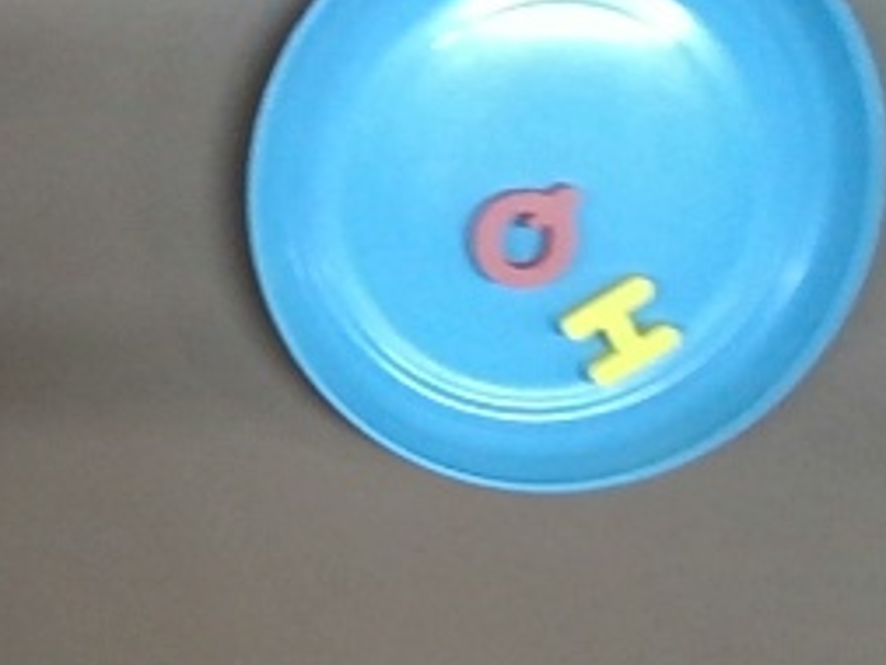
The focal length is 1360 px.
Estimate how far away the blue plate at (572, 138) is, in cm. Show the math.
True size ≈ 19.6 cm
Opposite edges: (250, 176), (884, 176)
Apparent size = 884 - 250 = 634 px
Depth = focal length * true size / apparent size = 1360 * 19.6 / 634 = 42.0 cm
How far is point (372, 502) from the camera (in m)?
0.47
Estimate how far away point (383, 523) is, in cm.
47.8
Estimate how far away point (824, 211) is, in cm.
43.3
